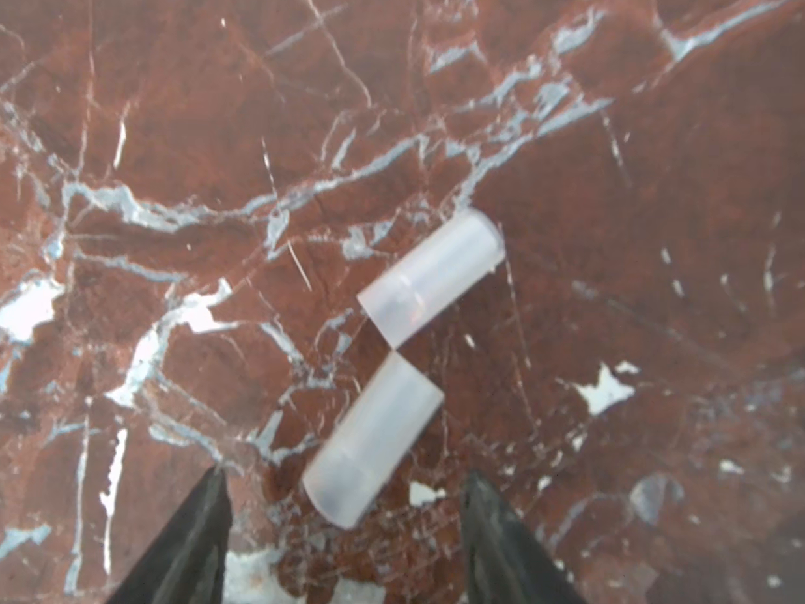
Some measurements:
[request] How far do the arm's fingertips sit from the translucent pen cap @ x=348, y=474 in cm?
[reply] 1.2 cm
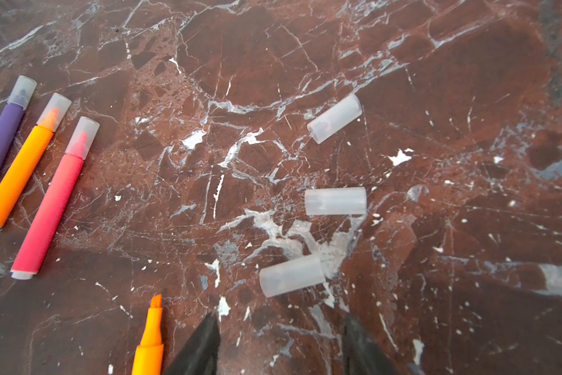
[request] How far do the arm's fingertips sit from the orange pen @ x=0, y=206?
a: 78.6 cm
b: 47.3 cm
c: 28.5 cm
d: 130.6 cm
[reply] c
